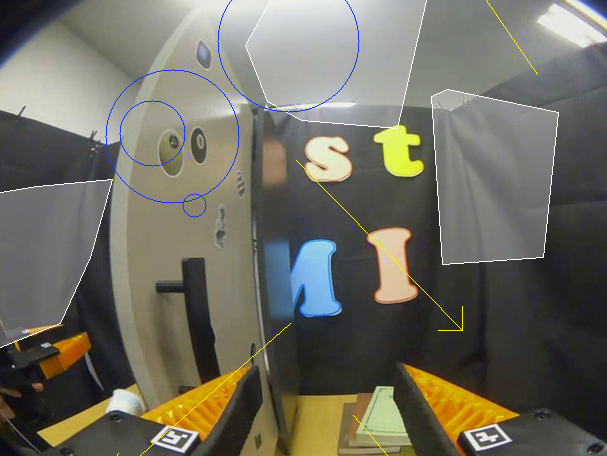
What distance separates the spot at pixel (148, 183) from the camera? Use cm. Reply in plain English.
The camera's distance to the spot at pixel (148, 183) comes out to 18.7 cm.
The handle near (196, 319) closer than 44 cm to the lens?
Yes
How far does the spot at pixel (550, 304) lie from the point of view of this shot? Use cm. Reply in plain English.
Looking through the camera, the spot at pixel (550, 304) is about 48.4 cm away.
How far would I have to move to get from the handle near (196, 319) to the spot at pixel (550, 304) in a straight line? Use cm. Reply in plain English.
Measured in 3D, the distance from the handle near (196, 319) to the spot at pixel (550, 304) is 84.1 cm.
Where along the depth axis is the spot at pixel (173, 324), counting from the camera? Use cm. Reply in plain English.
The distance from the camera to the spot at pixel (173, 324) is 20.0 cm.
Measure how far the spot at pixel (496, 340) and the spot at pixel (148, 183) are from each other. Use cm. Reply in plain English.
Going straight from the spot at pixel (496, 340) to the spot at pixel (148, 183) covers 95.0 cm.
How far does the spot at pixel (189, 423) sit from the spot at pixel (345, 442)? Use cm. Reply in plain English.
The 3D distance between the spot at pixel (345, 442) and the spot at pixel (189, 423) comes to 63.5 cm.
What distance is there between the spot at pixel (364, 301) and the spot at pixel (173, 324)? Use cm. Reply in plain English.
The distance from the spot at pixel (364, 301) to the spot at pixel (173, 324) is 76.3 cm.
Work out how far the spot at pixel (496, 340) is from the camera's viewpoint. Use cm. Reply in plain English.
Seen from the camera, the spot at pixel (496, 340) lies at a depth of 61.4 cm.
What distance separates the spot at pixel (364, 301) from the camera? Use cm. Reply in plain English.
By my estimate, the spot at pixel (364, 301) is 86.4 cm from the camera.
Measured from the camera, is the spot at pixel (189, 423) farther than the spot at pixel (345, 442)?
No
